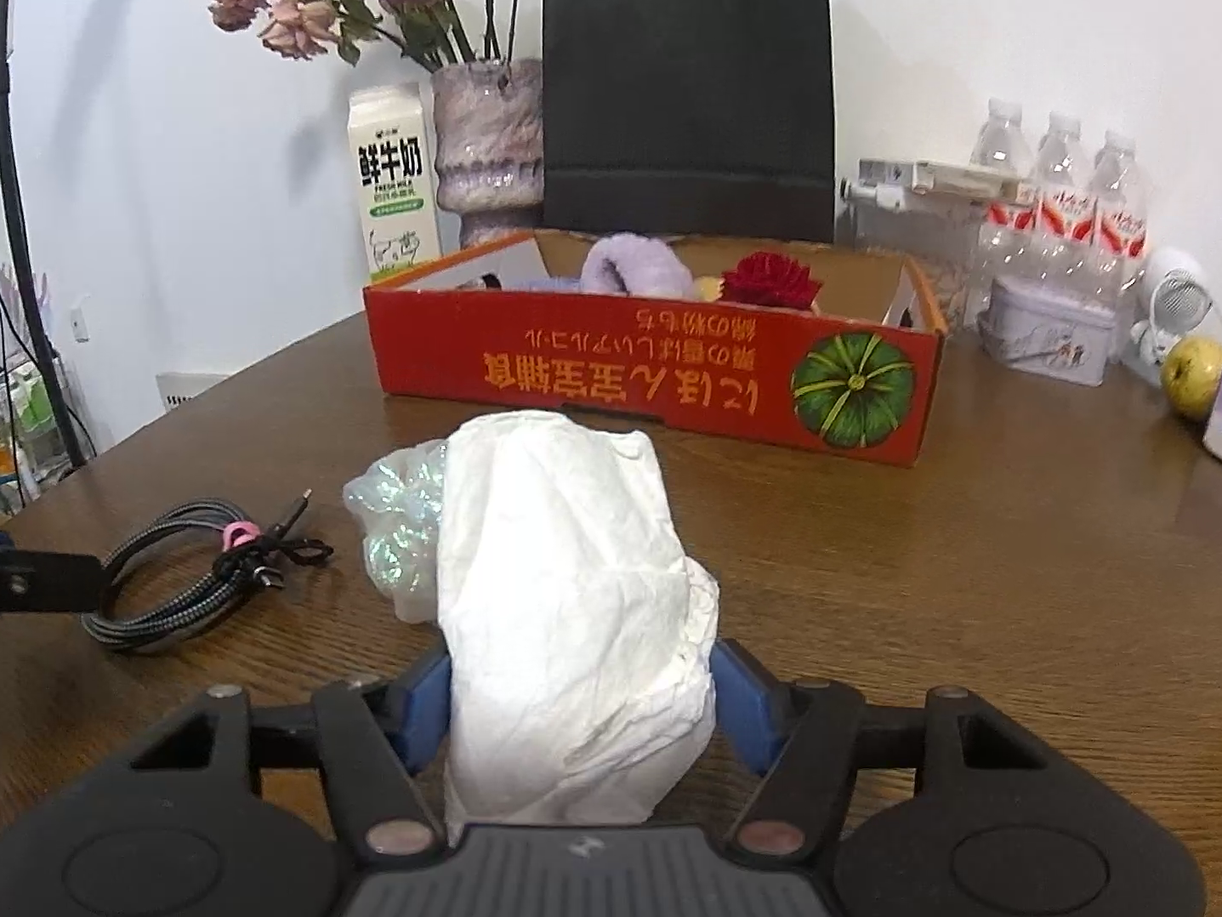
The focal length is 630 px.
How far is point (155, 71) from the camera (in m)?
0.695
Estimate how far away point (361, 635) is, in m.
0.204
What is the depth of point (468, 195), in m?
0.520
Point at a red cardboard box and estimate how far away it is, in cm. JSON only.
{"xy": [655, 375], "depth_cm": 31.0}
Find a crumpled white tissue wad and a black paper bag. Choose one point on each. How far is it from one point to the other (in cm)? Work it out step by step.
Crumpled white tissue wad: at (578, 613), depth ≈ 12.2 cm
Black paper bag: at (688, 93), depth ≈ 42.6 cm
Offset across the image ≈ 35.8 cm
Depth offset = 42.6 - 12.2 = 30.4 cm
Straight-line distance = sqrt(offset across the image^2 + depth offset^2) = sqrt(35.8^2 + 30.4^2) = 47.0 cm
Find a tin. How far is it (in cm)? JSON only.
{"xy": [1049, 331], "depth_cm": 38.0}
